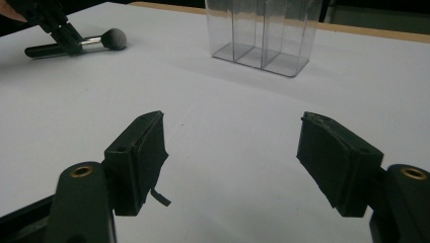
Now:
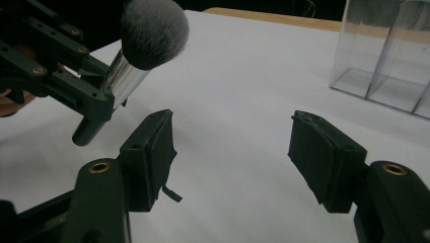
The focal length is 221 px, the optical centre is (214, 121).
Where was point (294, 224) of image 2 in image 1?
hidden
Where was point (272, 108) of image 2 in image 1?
[162, 74]
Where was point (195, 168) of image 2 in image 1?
[83, 121]
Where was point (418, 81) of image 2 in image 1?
[257, 42]
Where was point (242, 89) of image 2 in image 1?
[141, 62]
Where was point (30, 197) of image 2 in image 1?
out of view
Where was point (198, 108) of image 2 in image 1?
[98, 79]
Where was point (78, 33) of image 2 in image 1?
moved
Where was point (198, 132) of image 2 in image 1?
[93, 96]
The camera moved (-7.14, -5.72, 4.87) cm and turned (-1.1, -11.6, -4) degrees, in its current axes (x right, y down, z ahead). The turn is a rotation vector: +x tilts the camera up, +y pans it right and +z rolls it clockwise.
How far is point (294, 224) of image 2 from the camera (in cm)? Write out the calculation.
Same point in image 1: hidden, so can't triangulate
Estimated depth ~ 15.9 cm
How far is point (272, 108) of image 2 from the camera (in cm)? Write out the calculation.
Same point in image 1: (162, 74)
Lens distortion: small
With the camera's turn undone = (162, 74) rotated by (1.1, 11.6, 4) degrees = (211, 69)
Shift in x = 211 - 272 = -61 px
Pixels from centre = 211 - 214 = -3 px
Depth = (focal length * move right - pixels from centre * move ahead) / shift = (221 * (-7.14) - (-3) * 4.87) / (-61) = (-1577.94 - (-14.61)) / (-61) = -1563.33 / (-61) = 25.6 cm
